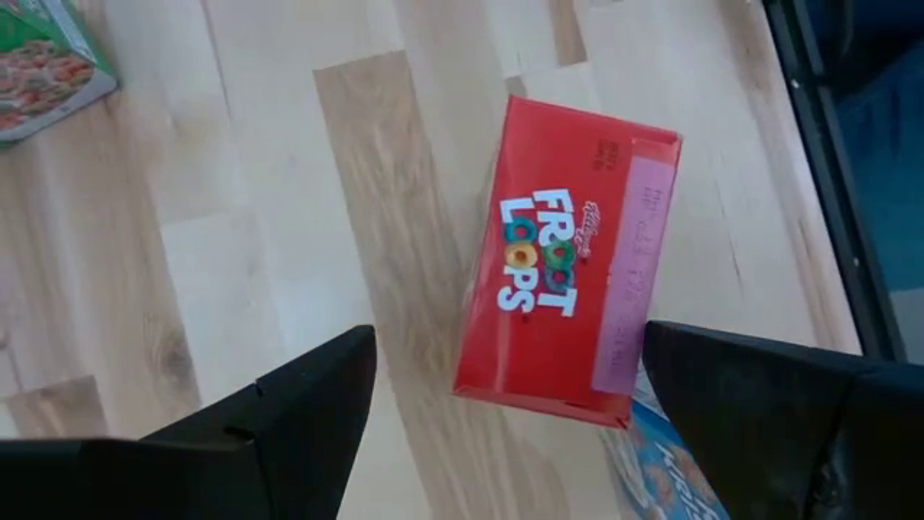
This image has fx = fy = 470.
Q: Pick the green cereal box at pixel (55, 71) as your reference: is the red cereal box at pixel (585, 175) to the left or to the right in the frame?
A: right
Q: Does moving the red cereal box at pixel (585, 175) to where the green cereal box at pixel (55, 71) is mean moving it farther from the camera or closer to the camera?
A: farther
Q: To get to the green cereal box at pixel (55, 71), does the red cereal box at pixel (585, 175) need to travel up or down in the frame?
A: up
